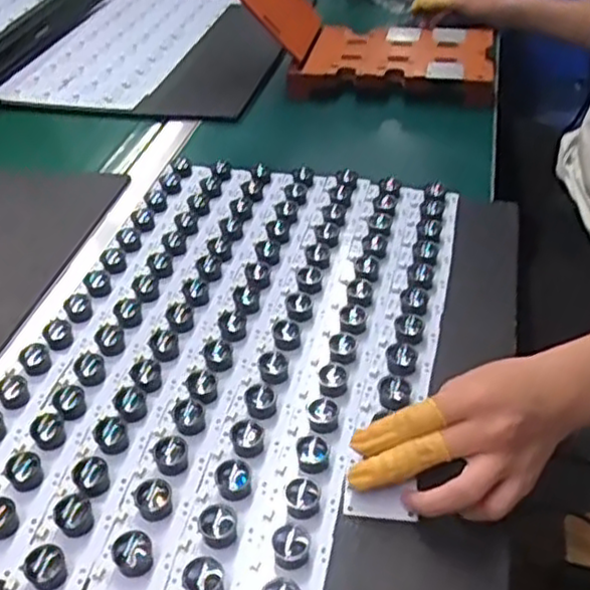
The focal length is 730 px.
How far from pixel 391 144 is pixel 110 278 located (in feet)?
1.330

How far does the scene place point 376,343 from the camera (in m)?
0.557

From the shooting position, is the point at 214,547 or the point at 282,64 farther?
the point at 282,64

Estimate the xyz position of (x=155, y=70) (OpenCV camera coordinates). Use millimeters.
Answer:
(-193, -309, 989)

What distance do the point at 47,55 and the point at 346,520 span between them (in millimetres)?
881

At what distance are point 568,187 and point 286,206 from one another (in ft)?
1.619

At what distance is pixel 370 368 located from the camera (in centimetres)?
54.3

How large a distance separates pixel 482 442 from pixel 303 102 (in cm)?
59.6

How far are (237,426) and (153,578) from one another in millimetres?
108

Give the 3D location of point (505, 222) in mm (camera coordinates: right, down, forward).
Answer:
(199, -69, 703)

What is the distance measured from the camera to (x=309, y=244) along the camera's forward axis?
64.8 centimetres

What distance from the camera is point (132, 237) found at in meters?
0.662

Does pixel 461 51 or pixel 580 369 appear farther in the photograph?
pixel 461 51

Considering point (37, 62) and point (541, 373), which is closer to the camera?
point (541, 373)

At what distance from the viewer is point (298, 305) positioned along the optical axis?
1.888ft

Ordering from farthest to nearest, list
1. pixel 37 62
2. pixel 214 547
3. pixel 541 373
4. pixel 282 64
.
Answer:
1. pixel 37 62
2. pixel 282 64
3. pixel 541 373
4. pixel 214 547

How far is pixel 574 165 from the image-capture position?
39.57 inches

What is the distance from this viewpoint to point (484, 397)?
443 millimetres

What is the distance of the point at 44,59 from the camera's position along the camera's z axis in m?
1.050

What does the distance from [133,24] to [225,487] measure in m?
0.909

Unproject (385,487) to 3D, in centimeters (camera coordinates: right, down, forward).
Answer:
(5.5, 11.8, 45.2)

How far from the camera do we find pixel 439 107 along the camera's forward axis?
870mm

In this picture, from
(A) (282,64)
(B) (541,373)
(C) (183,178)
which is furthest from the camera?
(A) (282,64)
